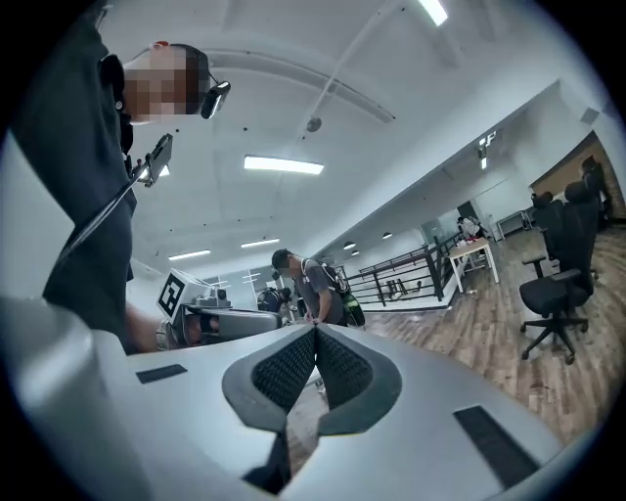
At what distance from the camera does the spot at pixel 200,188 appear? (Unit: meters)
2.511 m.
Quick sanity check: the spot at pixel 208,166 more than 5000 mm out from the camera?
No.
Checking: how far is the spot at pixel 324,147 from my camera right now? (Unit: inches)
104.1 in.
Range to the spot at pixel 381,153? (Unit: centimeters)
243.9 cm.
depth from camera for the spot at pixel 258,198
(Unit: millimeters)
3585 mm.
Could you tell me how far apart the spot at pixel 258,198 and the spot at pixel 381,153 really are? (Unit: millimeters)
3056 mm.
